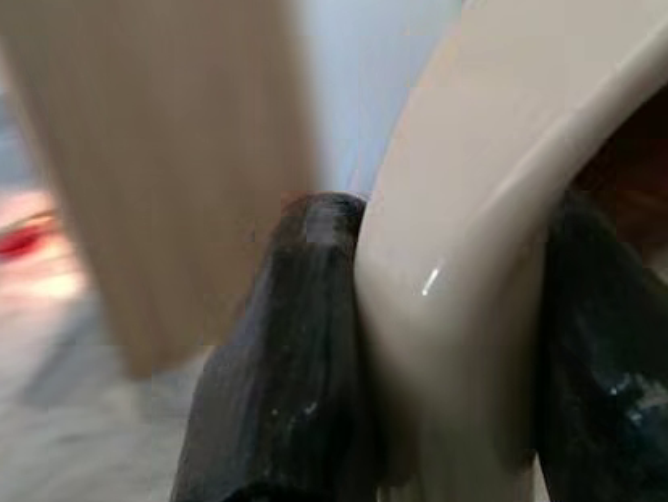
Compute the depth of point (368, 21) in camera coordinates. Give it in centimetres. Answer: 90.7
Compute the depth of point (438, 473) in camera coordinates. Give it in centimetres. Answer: 7.3
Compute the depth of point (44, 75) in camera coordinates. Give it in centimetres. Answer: 93.3
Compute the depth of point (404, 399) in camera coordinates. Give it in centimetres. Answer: 6.9
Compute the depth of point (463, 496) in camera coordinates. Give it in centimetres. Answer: 7.5
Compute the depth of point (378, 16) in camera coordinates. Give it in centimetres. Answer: 88.5
